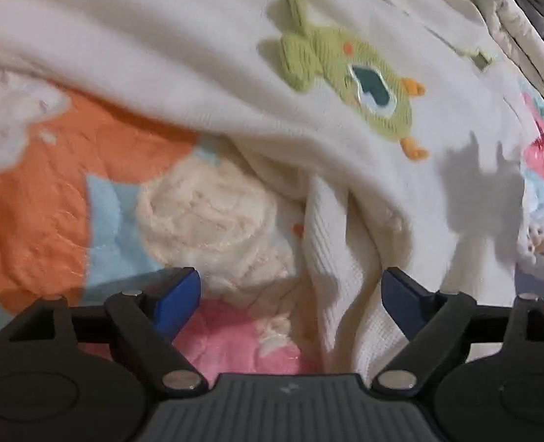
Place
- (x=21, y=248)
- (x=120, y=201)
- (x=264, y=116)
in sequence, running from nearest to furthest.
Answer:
1. (x=21, y=248)
2. (x=120, y=201)
3. (x=264, y=116)

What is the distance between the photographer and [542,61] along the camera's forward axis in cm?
47.8

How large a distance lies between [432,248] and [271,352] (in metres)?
0.118

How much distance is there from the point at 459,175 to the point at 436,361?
239 millimetres

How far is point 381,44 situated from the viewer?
272mm

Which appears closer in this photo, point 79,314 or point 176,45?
point 79,314

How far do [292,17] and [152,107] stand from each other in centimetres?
13.0

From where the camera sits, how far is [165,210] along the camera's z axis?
6.36 inches

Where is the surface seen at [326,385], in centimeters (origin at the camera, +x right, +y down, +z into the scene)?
(1.0, 3.0, 6.2)

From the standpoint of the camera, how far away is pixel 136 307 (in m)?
0.094

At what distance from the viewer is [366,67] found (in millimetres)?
252

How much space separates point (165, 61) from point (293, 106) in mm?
70

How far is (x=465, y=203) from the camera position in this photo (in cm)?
25.8

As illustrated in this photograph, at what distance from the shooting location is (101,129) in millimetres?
150

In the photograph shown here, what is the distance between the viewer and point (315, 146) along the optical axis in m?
0.176

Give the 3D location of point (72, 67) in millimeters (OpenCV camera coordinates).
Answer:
(-93, -68, 140)

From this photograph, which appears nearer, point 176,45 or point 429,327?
point 429,327

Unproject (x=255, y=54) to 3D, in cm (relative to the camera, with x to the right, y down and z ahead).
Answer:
(-1.0, -9.2, 18.9)

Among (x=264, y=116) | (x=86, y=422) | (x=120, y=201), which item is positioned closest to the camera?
(x=86, y=422)

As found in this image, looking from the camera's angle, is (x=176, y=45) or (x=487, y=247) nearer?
(x=176, y=45)

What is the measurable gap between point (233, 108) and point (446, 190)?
171 millimetres

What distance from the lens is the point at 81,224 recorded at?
0.140m

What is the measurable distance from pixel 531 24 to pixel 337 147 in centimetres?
60.6
